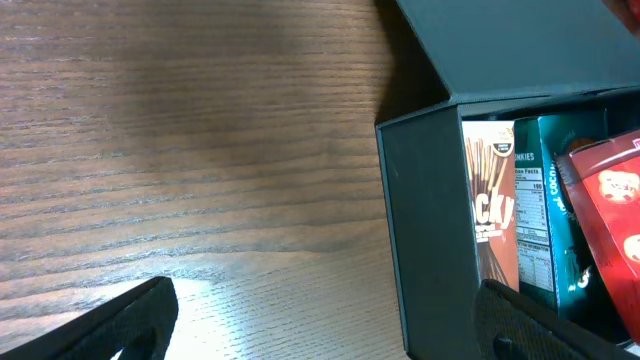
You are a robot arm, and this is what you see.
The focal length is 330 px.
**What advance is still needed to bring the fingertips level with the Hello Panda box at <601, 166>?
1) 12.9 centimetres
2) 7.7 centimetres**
1)

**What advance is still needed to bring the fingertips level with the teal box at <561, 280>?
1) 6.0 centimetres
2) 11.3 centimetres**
2)

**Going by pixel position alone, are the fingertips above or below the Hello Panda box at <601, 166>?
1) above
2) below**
2)

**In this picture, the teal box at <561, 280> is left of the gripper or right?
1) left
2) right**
2)

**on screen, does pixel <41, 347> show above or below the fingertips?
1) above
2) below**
2)

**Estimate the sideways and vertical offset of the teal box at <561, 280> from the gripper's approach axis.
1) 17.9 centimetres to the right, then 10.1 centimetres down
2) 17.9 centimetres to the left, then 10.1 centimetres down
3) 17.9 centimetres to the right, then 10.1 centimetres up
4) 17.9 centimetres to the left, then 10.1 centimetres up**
1)

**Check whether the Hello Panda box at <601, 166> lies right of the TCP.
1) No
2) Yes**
2)

